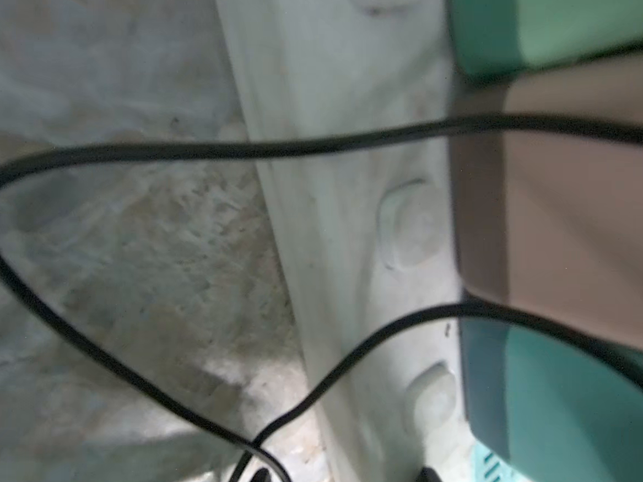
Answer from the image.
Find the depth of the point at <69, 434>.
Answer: 7.7 centimeters
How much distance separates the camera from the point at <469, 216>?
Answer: 7.2 centimeters
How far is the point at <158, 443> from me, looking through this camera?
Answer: 8.7 centimeters
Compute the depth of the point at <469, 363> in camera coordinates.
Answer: 8.7 centimeters
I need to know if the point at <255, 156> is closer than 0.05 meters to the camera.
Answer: no
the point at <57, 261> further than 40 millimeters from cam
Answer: yes
